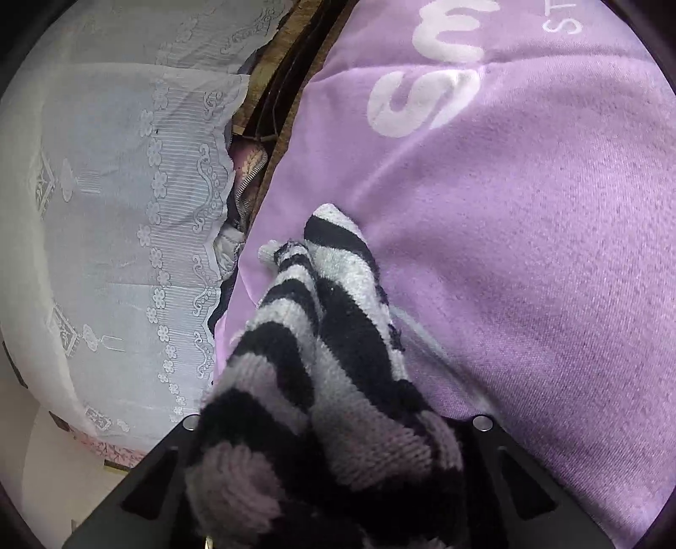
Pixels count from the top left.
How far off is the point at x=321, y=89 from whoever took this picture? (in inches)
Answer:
6.4 inches
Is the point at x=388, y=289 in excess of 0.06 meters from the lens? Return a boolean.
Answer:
True
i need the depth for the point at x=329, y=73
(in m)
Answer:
0.155 meters
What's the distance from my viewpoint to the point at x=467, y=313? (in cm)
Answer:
6.3 centimeters
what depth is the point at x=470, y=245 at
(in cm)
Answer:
6.5 centimeters
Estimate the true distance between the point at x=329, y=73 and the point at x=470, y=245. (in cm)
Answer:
18.7 centimeters
